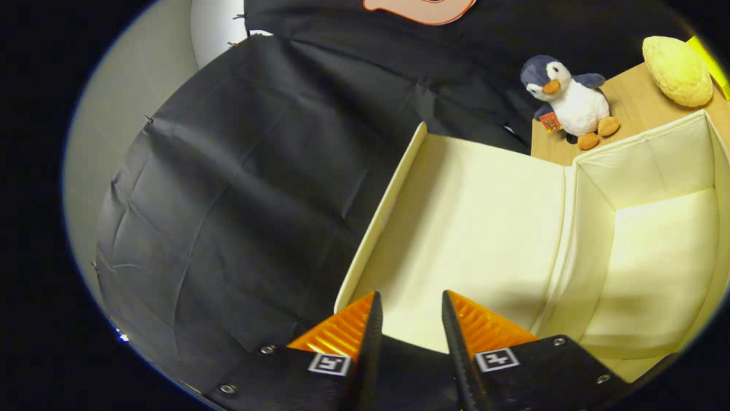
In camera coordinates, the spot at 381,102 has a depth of 0.736 m.
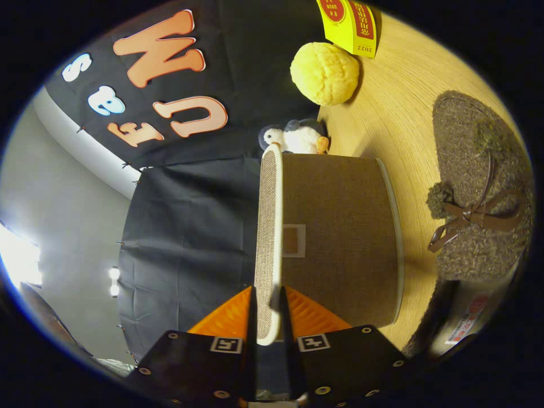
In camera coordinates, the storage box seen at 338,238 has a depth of 0.188 m.
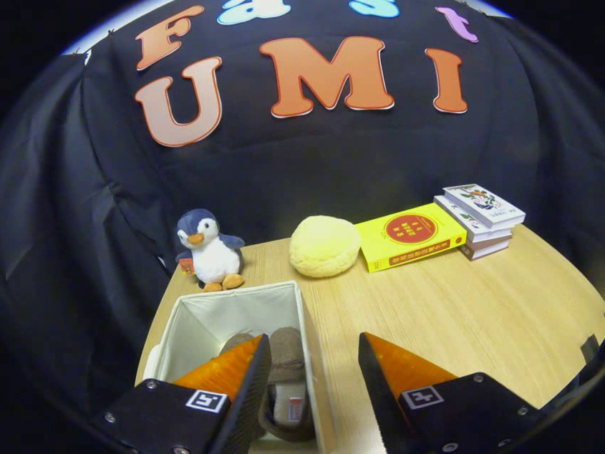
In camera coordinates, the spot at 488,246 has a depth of 0.458 m.
